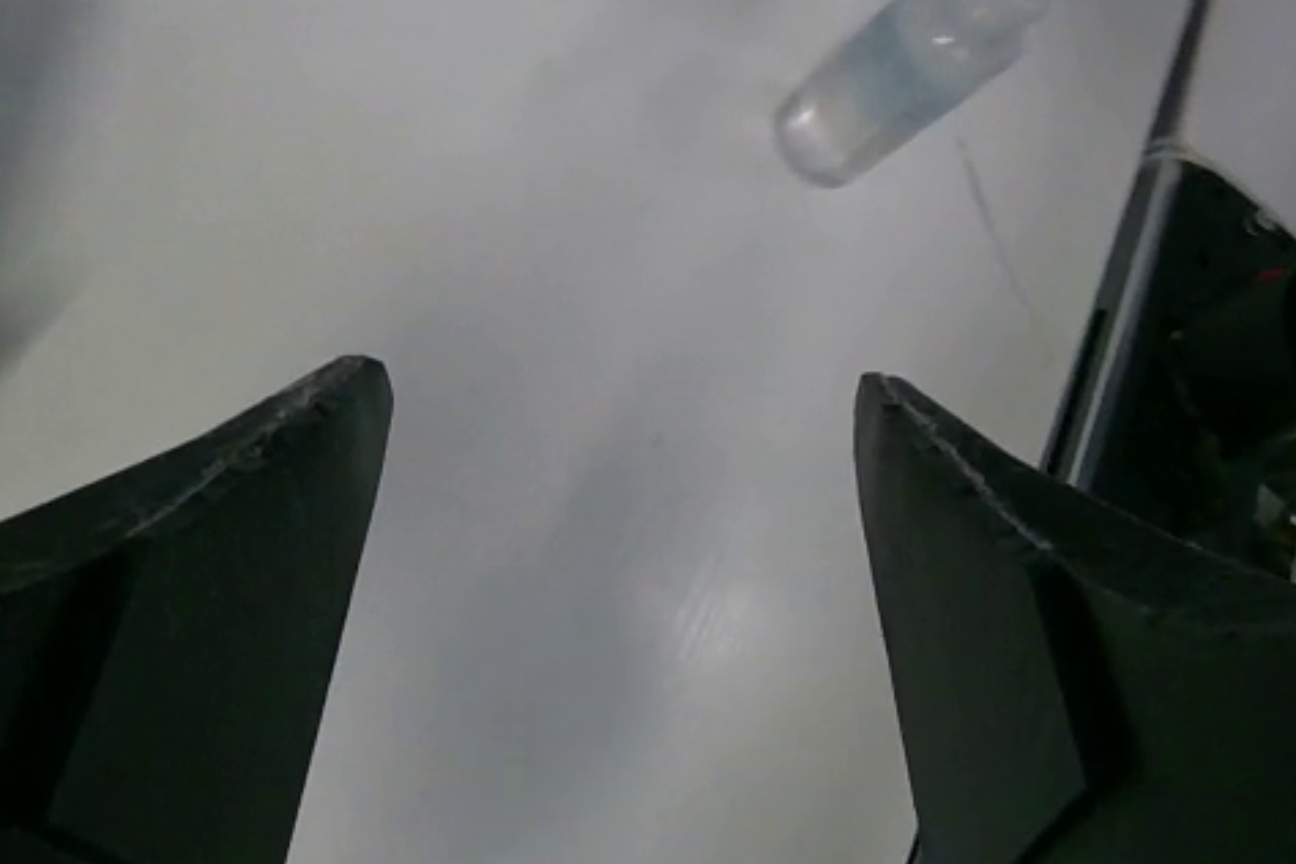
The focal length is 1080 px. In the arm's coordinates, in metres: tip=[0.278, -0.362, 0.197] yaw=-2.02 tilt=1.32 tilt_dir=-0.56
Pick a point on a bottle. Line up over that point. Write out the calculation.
Bottle: at (950, 31)
Where the gripper would land: (386, 570)
Gap right in the picture ≈ 0.136 m
Gap up in the picture ≈ 0.155 m
Picture right, in the arm's axes = (cos(yaw), sin(yaw)) = (cos(-2.02), sin(-2.02)) = (-0.434, -0.901)
Picture up, in the arm's axes = (-sin(yaw), cos(yaw)) = (0.901, -0.434)
Move = gap right × picture right + gap up × picture up = 0.136 × (-0.434, -0.901) + 0.155 × (0.901, -0.434) = (0.081, -0.190) m
Goal = tip + move = (0.278, -0.362) + (0.081, -0.190) = (0.359, -0.552) m
Length of the move = √(0.081² + (-0.190)²) = 0.207 m
Lined up before the move (within 0.02 m)? 0.207 ≥ 0.02, so no
